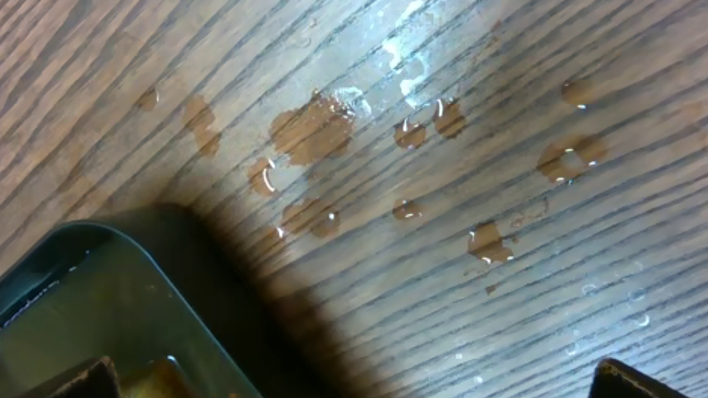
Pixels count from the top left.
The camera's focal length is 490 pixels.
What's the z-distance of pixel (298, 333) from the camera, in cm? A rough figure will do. 19 cm.
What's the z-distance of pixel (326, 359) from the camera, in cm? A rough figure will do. 19 cm.
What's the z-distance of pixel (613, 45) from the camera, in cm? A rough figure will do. 14 cm.
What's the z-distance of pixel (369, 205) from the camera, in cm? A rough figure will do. 17 cm.
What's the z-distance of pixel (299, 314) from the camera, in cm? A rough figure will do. 19 cm.
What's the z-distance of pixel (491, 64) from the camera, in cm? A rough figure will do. 15 cm.
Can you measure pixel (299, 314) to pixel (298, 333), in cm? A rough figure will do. 1 cm.
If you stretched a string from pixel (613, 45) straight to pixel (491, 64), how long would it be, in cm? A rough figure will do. 4 cm.
